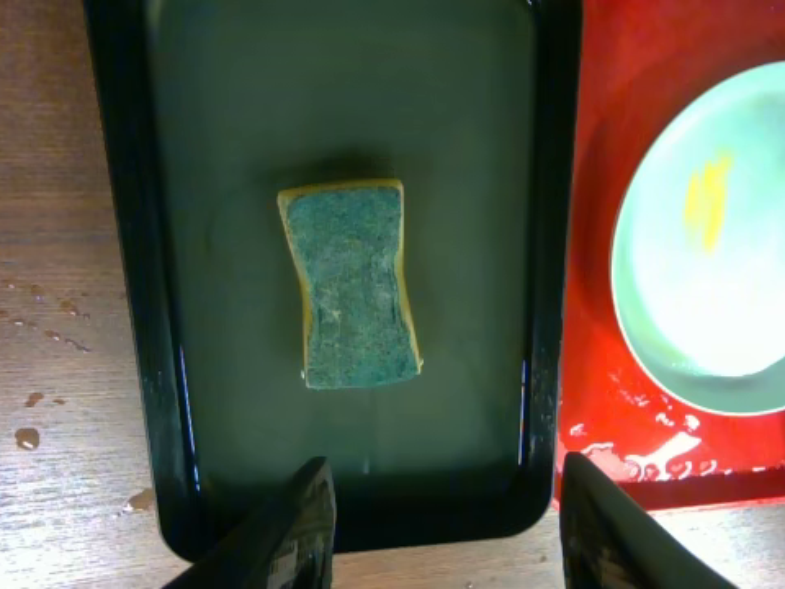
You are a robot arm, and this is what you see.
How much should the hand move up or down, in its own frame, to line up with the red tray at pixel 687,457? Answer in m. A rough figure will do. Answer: down by 0.16 meters
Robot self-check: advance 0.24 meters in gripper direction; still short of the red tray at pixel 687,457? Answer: no
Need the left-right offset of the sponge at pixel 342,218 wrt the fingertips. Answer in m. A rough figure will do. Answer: left by 0.05 meters
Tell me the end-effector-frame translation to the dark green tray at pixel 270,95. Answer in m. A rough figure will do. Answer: left by 0.08 meters, up by 0.05 meters, forward by 0.18 meters
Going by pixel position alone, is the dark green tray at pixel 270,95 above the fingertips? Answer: yes
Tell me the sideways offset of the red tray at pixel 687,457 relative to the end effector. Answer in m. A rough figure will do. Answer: right by 0.14 meters
